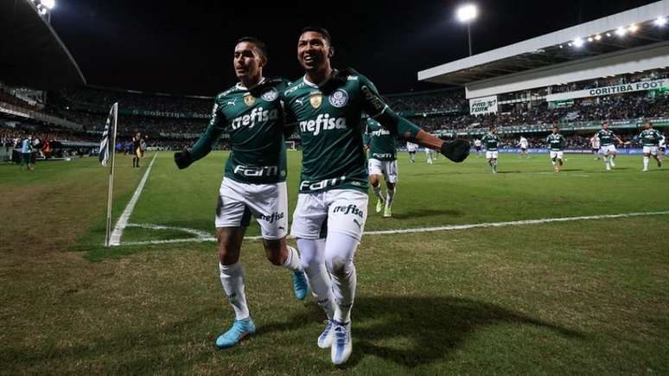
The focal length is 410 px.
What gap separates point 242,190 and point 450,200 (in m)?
9.06

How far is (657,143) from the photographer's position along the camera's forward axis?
2092 centimetres

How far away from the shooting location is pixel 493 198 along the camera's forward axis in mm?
12047

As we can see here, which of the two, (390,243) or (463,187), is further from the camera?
(463,187)

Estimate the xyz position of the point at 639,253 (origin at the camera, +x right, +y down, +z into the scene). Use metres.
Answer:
(4.30, 0.93, 5.79)

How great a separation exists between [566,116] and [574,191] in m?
51.8

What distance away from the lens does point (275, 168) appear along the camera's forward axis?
3926mm

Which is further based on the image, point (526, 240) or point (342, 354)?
point (526, 240)

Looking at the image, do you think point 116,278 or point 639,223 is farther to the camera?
point 639,223

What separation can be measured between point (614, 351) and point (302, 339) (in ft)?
7.96

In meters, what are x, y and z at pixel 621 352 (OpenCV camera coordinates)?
(2.16, 1.24, 3.09)

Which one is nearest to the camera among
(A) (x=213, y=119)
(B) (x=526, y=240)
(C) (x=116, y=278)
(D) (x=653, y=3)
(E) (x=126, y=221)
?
(A) (x=213, y=119)

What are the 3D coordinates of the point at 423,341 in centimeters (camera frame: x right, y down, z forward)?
(73, 126, 337)

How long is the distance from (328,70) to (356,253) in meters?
3.33

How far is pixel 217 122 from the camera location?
160 inches

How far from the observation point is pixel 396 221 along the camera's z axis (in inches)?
348

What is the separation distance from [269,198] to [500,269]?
10.6ft

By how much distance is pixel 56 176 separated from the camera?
66.8 ft

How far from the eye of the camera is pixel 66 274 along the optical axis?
5.12 m

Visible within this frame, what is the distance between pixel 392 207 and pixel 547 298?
665 cm

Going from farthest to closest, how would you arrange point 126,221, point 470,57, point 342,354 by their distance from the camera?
1. point 470,57
2. point 126,221
3. point 342,354

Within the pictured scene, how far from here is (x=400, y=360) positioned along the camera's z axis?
121 inches

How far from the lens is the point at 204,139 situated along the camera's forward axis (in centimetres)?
416
